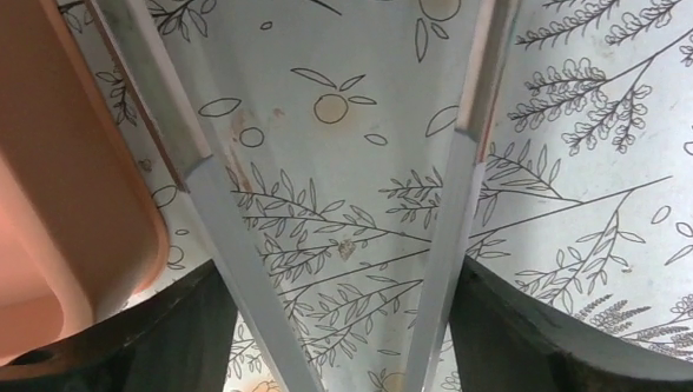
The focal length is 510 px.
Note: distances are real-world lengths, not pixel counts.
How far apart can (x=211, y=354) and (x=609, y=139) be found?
116 mm

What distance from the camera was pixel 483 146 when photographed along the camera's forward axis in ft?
0.444

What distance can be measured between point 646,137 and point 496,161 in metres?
0.040

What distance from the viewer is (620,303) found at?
0.158 m

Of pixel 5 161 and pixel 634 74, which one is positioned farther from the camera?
pixel 634 74

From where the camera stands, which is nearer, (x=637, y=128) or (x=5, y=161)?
(x=5, y=161)

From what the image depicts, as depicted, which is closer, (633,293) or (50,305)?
(50,305)

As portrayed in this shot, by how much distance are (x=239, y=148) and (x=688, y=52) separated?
0.382 feet

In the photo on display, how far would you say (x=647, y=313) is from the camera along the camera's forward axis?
16.0 centimetres

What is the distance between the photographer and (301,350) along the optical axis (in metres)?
0.164

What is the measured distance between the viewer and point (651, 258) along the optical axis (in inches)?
5.95

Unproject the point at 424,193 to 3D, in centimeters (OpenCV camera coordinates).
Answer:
(2.2, -0.1, 14.2)

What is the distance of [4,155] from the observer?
0.099 meters

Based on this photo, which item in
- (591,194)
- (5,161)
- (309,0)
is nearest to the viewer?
(5,161)

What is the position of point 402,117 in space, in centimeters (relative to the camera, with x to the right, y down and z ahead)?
(1.5, -2.1, 13.3)

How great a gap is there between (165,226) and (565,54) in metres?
0.116

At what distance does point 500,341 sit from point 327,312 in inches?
2.83

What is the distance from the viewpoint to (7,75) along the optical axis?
104 mm

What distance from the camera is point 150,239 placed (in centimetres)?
13.9

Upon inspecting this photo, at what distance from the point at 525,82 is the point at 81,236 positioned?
0.112m

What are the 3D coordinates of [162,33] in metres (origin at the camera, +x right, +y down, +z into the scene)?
(-0.045, -0.040, 0.125)

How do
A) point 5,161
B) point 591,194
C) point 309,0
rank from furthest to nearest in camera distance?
point 591,194 > point 309,0 > point 5,161

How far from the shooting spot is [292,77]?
5.08 inches
